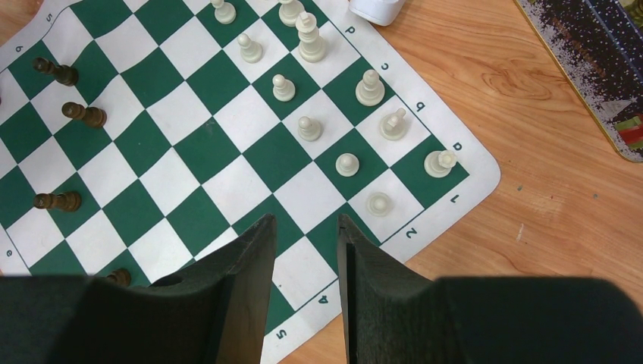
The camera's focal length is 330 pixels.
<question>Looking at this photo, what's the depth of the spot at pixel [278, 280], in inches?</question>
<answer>8.8in</answer>
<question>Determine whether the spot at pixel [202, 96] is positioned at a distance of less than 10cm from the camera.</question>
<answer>no</answer>
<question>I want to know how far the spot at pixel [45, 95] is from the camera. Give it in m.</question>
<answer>0.260m</answer>
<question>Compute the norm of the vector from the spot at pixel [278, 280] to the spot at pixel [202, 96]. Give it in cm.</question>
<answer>14.5cm</answer>
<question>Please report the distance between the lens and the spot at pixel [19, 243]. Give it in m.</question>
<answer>0.251m</answer>
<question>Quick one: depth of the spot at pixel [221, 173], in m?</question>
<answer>0.236m</answer>
